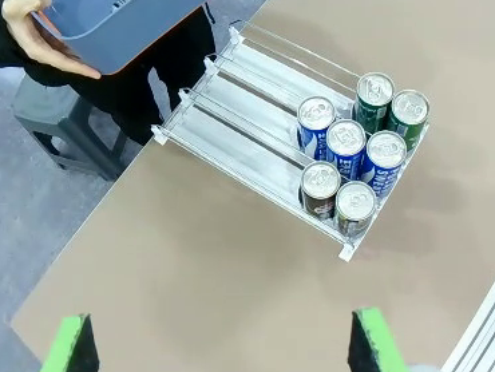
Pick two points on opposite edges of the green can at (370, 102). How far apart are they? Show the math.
True size ≈ 4.4 cm
Endpoints: (357, 101), (389, 104)
Size in the image = √((389 - 357)² + (104 - 101)²) = 32 px
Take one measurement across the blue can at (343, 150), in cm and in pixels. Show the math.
True size ≈ 4.9 cm
Endpoints: (327, 150), (364, 150)
Size in the image = 364 - 327 = 37 px
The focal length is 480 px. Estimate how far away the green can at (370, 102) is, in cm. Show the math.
Distance from the camera = focal length × true size / size in the image = 480 × 4.4 / 32 = 66.0 cm
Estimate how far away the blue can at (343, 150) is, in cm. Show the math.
Distance from the camera = focal length × true size / size in the image = 480 × 4.9 / 37 = 63.6 cm
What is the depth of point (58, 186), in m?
1.859
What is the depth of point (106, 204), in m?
0.797
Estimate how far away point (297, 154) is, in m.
0.758
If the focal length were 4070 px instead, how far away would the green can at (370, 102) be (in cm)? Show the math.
Distance from the camera = focal length × true size / size in the image = 4070 × 4.4 / 32 = 559.6 cm
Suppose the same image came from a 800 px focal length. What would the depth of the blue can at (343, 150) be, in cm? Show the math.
Distance from the camera = focal length × true size / size in the image = 800 × 4.9 / 37 = 105.9 cm
